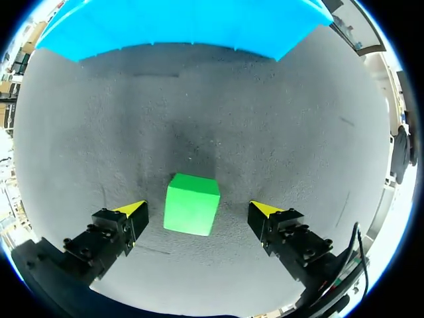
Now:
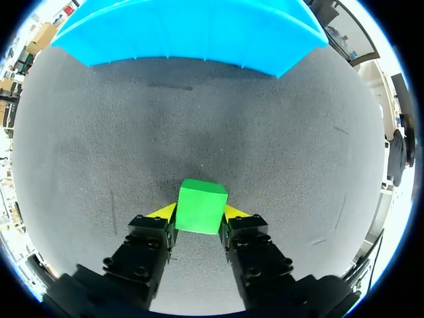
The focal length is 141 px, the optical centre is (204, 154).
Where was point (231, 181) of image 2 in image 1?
[223, 176]
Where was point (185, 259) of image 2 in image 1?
[177, 254]
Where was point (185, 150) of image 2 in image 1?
[172, 142]
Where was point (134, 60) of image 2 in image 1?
[120, 50]
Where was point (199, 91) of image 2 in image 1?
[187, 78]
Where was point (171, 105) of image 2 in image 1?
[157, 95]
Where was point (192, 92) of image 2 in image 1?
[179, 79]
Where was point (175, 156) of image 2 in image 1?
[161, 149]
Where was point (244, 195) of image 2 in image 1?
[237, 190]
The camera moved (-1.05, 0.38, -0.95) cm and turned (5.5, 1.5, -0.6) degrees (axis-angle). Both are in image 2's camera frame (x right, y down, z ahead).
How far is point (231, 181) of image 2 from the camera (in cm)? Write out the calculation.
In image 1: (223, 176)
Lens distortion: small
With the camera's turn undone = (223, 176) rotated by (-5.5, -1.5, 0.6) degrees = (219, 190)
Shift in x = 219 − 231 = -12 px
Pixels from centre = 219 − 204 = 15 px
Depth = (focal length × move right − pixels from centre × move ahead) ÷ shift = (141 × (-1.05) − 15 × (-0.95)) ÷ (-12) = (-148.05 − (-14.25)) ÷ (-12) = -133.8 ÷ (-12) = 11.2 cm
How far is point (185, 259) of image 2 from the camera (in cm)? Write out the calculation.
In image 1: (177, 254)
Lens distortion: too large to triangulate
Depth by eye ≈ 10.6 cm
